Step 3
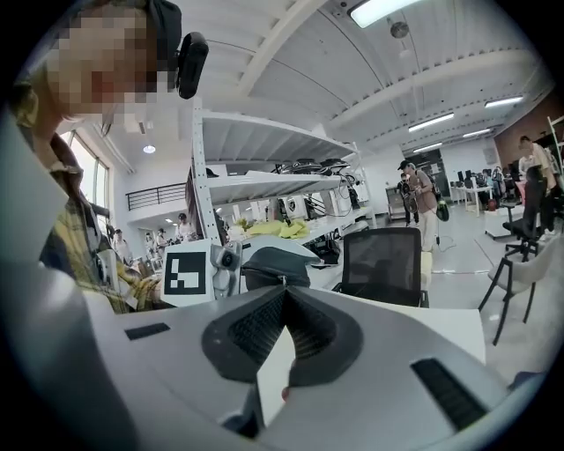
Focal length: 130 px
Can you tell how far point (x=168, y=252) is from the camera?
0.133 m.
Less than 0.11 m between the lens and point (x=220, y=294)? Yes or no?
No.
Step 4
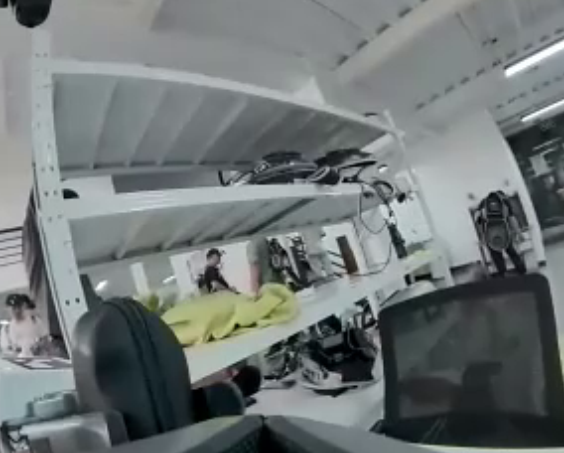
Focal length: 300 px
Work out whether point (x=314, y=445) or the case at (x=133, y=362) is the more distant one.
The case at (x=133, y=362).
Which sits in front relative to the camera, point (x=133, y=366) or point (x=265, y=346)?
Point (x=133, y=366).
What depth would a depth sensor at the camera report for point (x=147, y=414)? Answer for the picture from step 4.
0.106 m.
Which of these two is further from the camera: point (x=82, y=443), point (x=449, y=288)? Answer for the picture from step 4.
Point (x=449, y=288).
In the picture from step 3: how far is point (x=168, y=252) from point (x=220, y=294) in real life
0.085 m.
